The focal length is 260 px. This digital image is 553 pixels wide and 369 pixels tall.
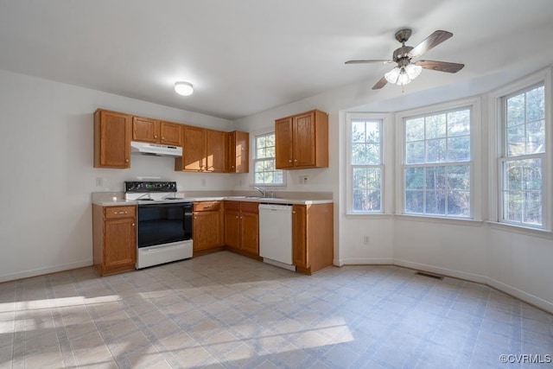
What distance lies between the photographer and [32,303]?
257 centimetres

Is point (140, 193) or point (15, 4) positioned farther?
point (140, 193)

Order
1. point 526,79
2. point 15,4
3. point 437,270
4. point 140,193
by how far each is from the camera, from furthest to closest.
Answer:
point 140,193
point 437,270
point 526,79
point 15,4

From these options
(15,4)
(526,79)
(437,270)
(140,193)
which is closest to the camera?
(15,4)

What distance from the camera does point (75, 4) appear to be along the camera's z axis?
2.02 m

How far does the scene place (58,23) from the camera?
7.40 ft

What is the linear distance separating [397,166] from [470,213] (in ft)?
3.42

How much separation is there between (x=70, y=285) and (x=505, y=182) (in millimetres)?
5143

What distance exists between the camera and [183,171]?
464 cm

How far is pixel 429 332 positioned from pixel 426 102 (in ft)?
8.69

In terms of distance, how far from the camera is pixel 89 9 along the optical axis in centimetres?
208

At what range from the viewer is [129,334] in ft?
6.70

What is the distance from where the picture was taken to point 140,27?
2.31 m

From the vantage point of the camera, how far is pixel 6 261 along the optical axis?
3.16 metres

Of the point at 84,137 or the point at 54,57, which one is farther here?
the point at 84,137

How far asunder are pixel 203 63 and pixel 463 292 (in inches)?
152

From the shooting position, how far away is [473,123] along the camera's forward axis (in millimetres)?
3117

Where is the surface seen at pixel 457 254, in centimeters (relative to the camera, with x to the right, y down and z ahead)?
(225, 87, 320)

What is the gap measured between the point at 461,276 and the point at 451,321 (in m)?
1.20

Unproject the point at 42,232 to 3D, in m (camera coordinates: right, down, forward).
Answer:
(-3.08, 0.64, 3.40)

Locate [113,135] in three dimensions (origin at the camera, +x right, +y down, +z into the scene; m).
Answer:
(-2.33, -0.70, 3.69)

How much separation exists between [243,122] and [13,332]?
4.35m
